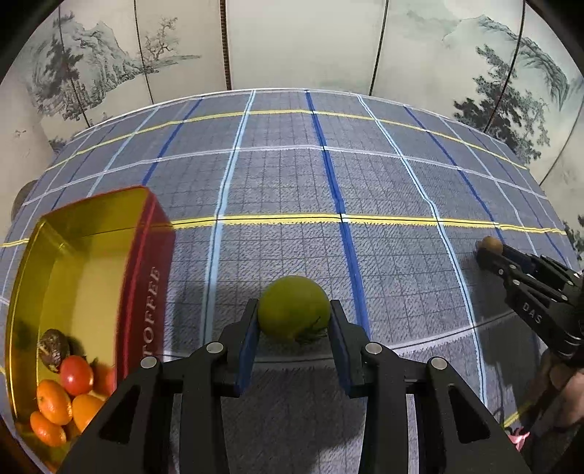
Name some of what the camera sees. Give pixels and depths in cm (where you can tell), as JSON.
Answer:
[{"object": "brown fruit", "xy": [492, 243]}, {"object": "gold toffee tin", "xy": [142, 263], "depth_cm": 11.4}, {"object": "green fruit", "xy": [294, 308], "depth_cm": 9.5}]

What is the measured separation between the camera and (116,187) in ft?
0.673

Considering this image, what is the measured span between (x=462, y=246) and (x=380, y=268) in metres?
0.104

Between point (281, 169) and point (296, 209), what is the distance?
0.057 metres

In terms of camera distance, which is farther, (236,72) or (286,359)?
(236,72)

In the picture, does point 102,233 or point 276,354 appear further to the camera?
point 102,233

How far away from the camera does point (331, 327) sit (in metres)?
0.097

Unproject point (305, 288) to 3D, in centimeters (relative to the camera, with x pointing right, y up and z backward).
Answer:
(0.6, -1.9, -9.9)

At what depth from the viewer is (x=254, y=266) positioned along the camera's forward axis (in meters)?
0.158

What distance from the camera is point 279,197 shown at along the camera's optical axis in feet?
0.640

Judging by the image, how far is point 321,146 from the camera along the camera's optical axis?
245 mm

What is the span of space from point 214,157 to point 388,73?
71.5 centimetres

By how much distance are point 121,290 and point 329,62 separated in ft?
2.615

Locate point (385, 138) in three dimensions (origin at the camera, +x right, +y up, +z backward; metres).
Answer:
(0.130, 0.152, -0.270)

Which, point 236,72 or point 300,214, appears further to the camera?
point 236,72

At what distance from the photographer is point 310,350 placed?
12.6 centimetres

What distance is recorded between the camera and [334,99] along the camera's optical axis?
34.3 cm

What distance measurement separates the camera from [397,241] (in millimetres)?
174
